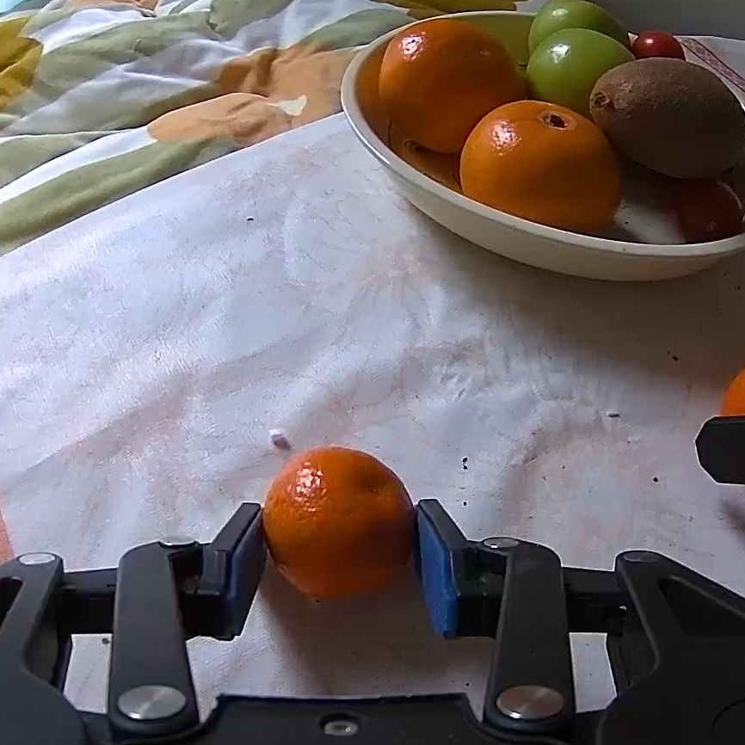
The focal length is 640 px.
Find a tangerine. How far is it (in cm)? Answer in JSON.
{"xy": [339, 520], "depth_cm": 13.4}
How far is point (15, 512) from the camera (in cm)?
17.7
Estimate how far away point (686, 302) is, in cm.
21.9
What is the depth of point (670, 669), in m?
0.062
